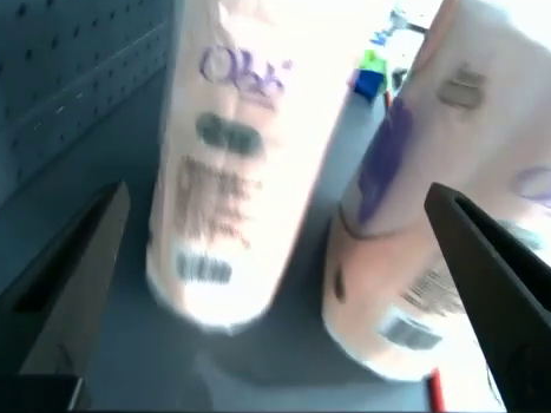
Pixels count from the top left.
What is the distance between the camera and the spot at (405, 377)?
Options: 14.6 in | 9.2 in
9.2 in
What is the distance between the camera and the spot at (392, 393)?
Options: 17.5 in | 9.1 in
9.1 in
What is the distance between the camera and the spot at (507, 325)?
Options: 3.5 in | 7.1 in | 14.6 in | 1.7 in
3.5 in
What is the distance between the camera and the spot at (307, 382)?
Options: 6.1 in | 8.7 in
8.7 in
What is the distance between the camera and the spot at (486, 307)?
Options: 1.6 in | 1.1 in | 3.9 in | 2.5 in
3.9 in
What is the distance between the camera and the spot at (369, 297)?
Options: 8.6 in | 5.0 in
8.6 in
